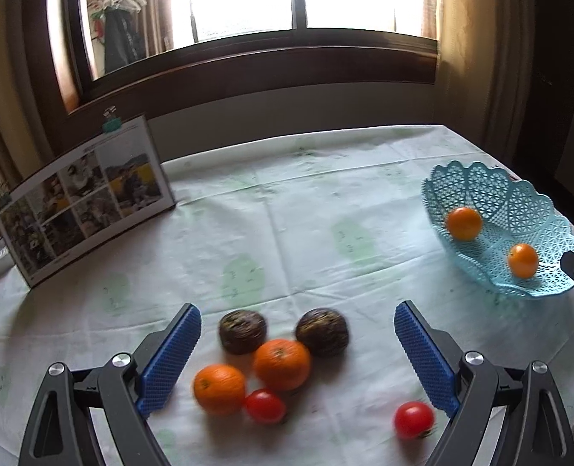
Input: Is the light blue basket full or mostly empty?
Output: It is mostly empty, with just two orange round items inside.
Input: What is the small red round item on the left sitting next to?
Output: It is right next to two orange round fruits, in front of a pair of dark brown round items.
Input: i need the depth for the spot at 280,100
Output: around 66.4 centimetres
Input: Measure the straight-line distance from the spot at 280,100 to the table at 300,215.
Output: around 49.6 centimetres
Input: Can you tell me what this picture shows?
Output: A two-fingered gripper with blue pads reaches over a table with a pale cloth, where orange, red and dark brown round items lie near a light blue basket and a photo collage, with a window behind.
